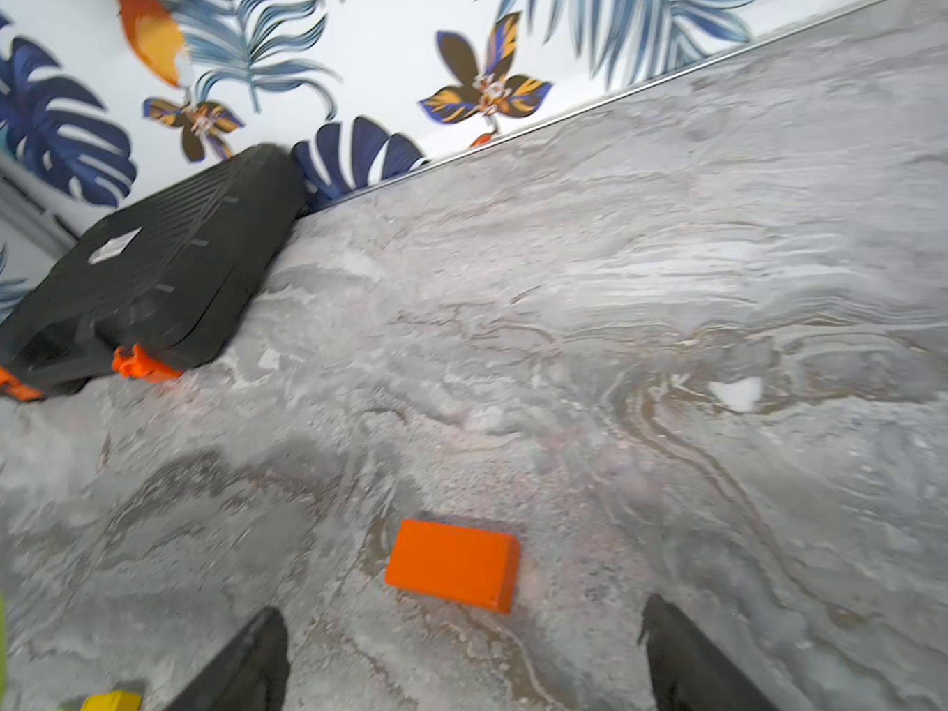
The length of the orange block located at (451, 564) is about 6.2 centimetres.
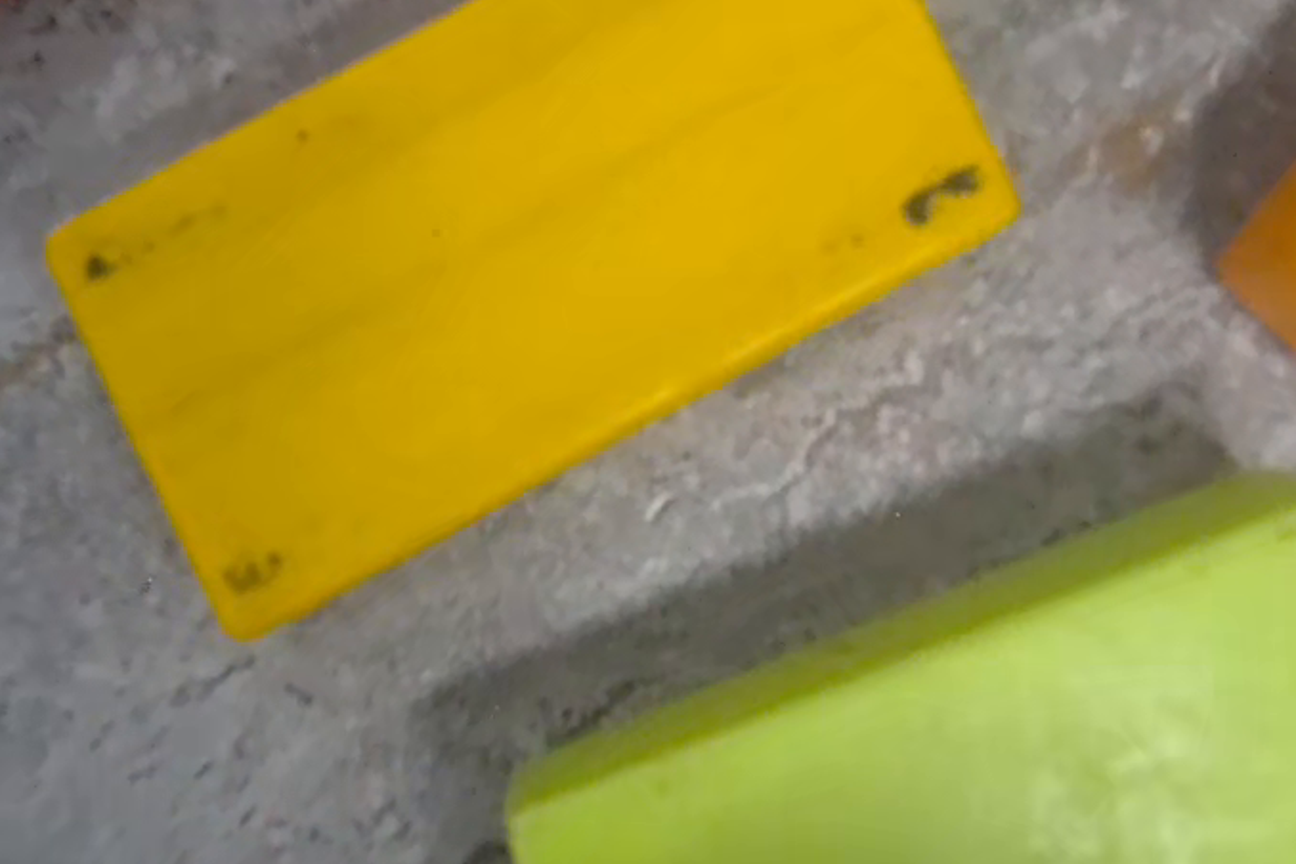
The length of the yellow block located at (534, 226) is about 5.7 centimetres.
